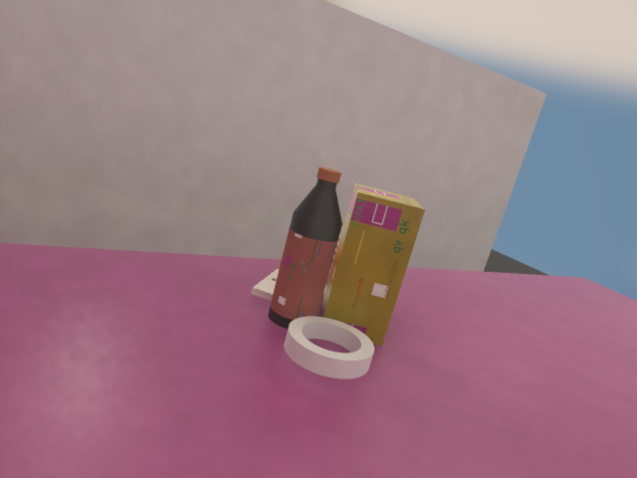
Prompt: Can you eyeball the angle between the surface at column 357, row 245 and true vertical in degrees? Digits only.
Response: 0

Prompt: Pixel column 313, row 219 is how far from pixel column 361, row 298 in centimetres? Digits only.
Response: 12.9

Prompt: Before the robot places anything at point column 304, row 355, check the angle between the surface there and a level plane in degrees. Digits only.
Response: 90

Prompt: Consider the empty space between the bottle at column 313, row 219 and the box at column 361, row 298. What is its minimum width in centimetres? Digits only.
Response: 0.7

